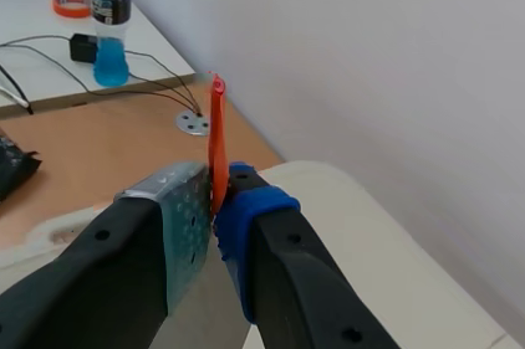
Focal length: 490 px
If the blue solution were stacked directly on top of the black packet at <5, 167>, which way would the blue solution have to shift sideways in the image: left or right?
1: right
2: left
2: left
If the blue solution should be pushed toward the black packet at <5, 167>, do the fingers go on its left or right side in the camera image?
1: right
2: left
1: right
